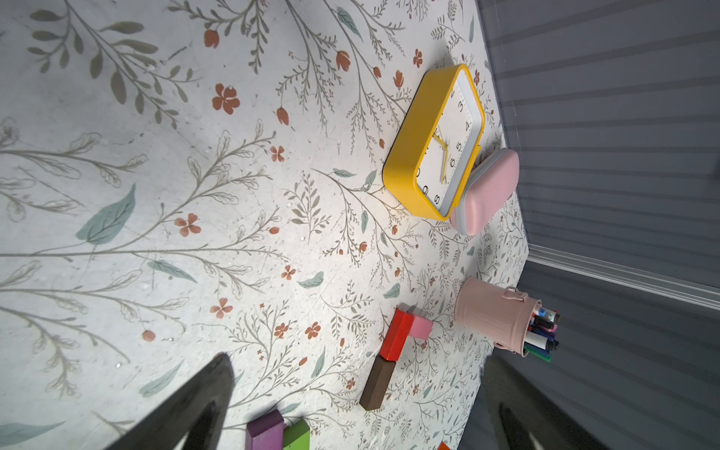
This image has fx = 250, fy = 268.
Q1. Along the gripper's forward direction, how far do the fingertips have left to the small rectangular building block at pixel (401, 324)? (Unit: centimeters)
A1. 17.6 cm

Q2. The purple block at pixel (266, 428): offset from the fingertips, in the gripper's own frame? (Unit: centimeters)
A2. left 7.9 cm, then down 15.3 cm, then forward 5.6 cm

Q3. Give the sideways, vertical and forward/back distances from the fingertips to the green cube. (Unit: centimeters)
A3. left 6.0 cm, then down 18.9 cm, then forward 6.7 cm

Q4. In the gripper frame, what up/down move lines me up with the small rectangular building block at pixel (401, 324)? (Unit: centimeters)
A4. down 16.7 cm

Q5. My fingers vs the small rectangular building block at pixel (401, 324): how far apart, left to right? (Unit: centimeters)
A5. right 5.4 cm

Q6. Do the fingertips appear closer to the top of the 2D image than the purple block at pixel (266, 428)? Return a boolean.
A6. true

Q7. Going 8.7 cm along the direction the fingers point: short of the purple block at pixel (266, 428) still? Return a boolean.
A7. false

